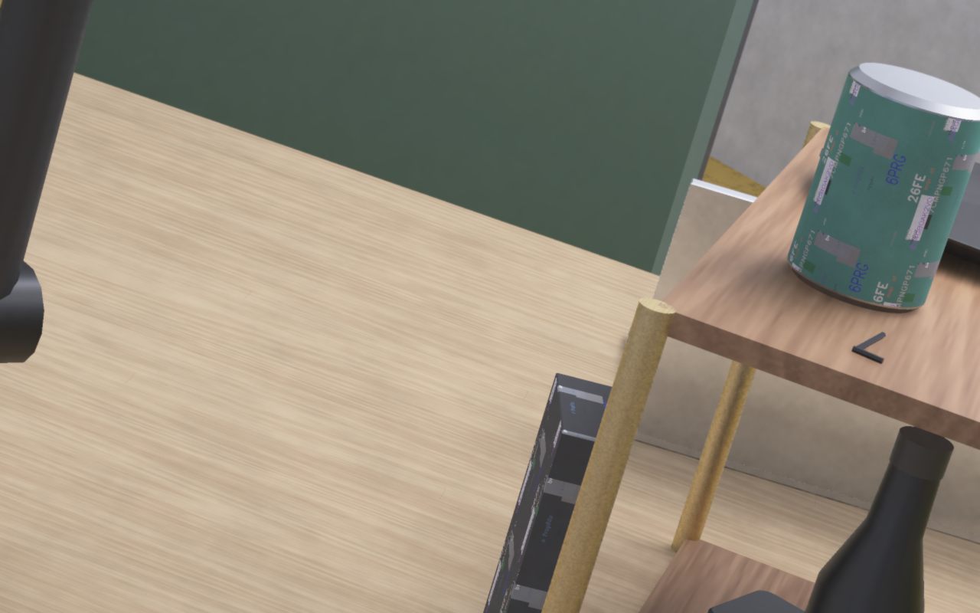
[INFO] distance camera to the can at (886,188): 1.18 meters.
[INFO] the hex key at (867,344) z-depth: 1.14 meters.
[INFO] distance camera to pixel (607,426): 1.13 meters.
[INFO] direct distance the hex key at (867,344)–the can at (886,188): 0.09 meters.
